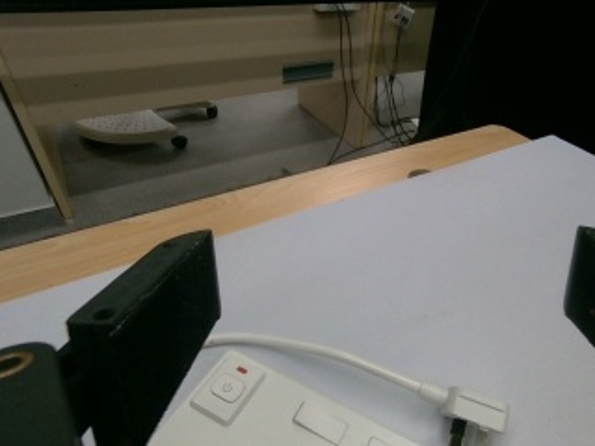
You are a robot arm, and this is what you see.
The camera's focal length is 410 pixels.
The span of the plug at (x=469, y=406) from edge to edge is 17 millimeters.
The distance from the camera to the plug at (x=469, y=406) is 237 millimeters.
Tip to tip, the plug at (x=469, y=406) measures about 35 millimeters.
